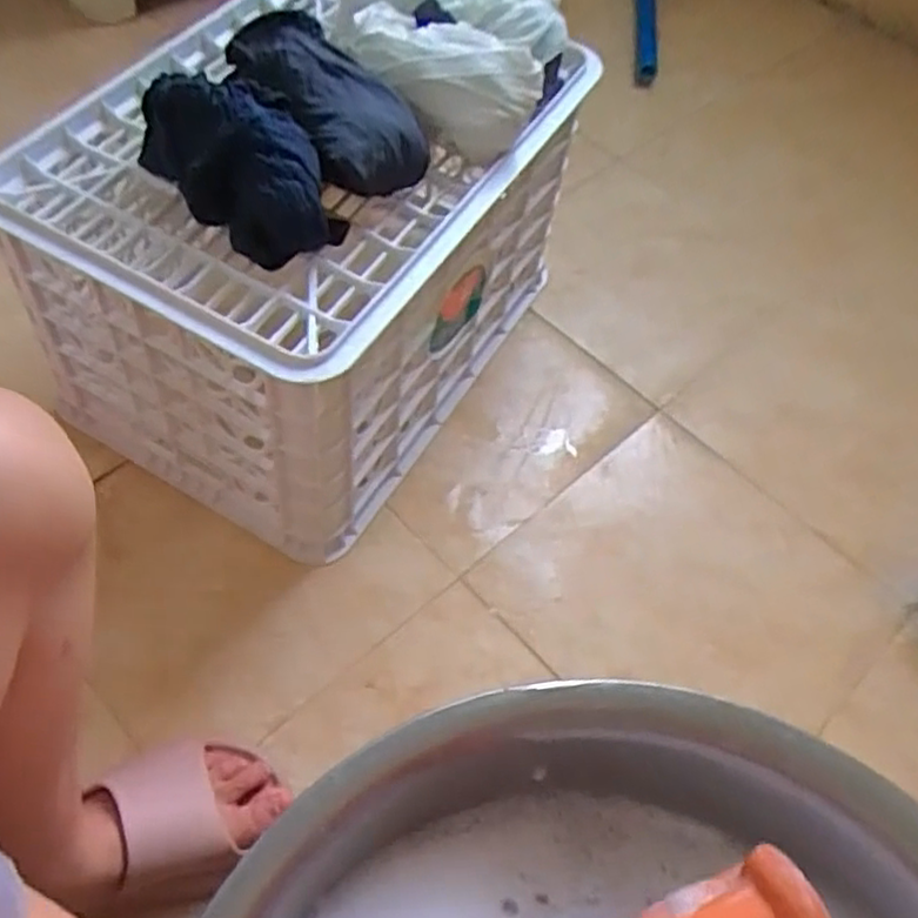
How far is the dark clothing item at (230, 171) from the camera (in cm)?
57.2
